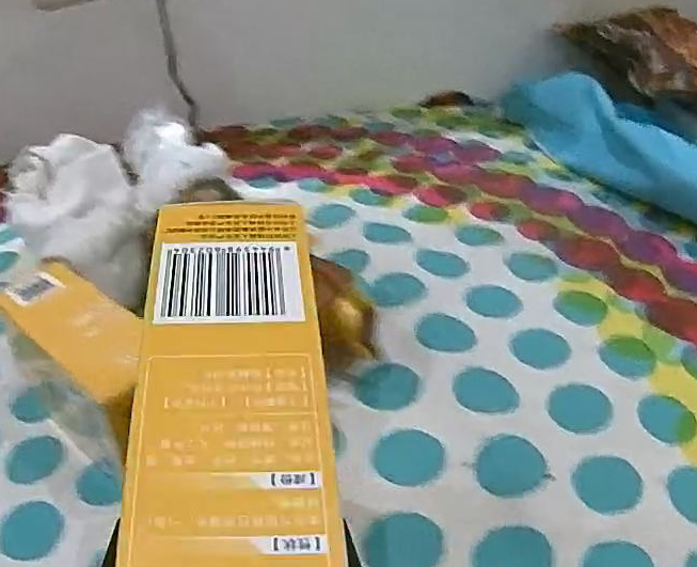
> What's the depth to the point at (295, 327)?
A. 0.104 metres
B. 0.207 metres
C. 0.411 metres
A.
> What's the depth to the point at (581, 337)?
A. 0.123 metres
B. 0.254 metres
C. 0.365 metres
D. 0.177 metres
B.
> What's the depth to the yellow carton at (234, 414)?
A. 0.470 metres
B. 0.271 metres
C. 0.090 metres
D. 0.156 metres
C.
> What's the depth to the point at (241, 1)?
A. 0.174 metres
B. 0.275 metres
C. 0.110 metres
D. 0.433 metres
D.
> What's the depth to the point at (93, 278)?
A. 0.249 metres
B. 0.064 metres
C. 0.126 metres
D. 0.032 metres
A.
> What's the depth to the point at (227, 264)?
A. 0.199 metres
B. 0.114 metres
B.
